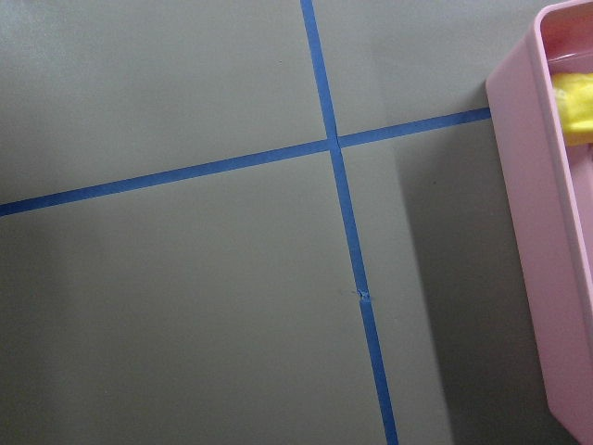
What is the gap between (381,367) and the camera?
37.6 centimetres

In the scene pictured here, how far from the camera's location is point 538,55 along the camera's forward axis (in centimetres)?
27.2

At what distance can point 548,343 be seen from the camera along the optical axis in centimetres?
34.5

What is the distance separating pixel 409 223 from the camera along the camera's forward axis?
37.5 cm

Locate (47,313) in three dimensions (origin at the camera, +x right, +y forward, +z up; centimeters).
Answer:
(-22.2, 38.3, -7.9)

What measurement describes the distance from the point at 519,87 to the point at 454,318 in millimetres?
193

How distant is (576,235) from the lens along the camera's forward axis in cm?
27.0

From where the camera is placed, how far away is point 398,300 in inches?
14.79

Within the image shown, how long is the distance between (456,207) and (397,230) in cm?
5.4

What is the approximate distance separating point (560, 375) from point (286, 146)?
287 mm

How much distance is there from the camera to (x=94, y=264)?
382 mm

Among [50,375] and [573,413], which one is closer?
[573,413]

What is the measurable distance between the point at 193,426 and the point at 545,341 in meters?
0.31

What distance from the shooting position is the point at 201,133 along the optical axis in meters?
0.38

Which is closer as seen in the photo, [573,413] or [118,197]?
[573,413]

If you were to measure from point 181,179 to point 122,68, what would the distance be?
0.11m

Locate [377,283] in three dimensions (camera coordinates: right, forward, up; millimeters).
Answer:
(70, 376, -51)

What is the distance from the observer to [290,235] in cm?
37.8

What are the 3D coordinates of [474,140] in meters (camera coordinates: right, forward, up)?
(0.154, 0.373, 0.073)

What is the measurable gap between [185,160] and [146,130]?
4.4cm
